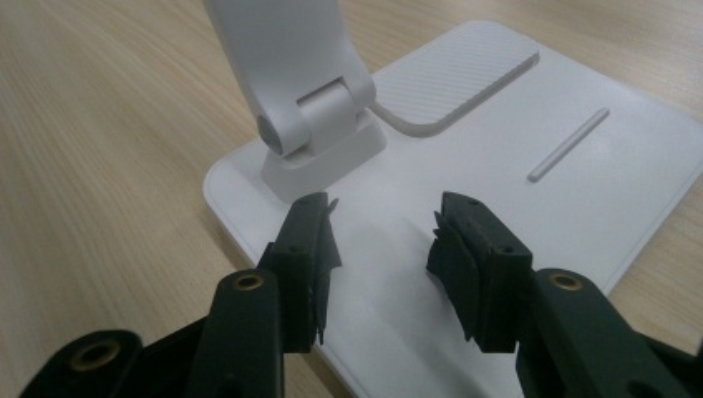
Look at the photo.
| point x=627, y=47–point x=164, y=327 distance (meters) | 0.268 |
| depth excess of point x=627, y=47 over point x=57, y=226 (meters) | 0.062 |
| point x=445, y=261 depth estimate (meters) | 0.090 |
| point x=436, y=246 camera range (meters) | 0.097 |
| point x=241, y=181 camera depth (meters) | 0.129 |
